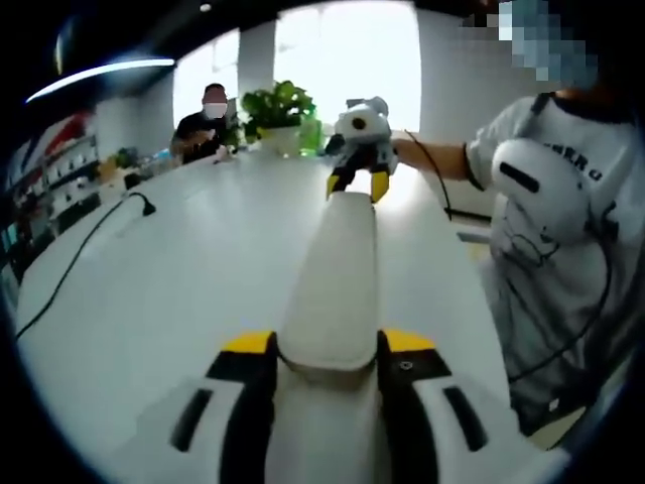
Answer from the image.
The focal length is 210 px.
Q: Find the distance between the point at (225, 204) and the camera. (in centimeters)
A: 37 cm
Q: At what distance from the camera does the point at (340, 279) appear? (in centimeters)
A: 14 cm
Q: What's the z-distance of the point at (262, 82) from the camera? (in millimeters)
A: 2123 mm
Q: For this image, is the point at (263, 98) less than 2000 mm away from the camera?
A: yes
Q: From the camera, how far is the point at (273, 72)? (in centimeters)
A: 203 cm
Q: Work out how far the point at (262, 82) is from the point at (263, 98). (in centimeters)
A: 209 cm
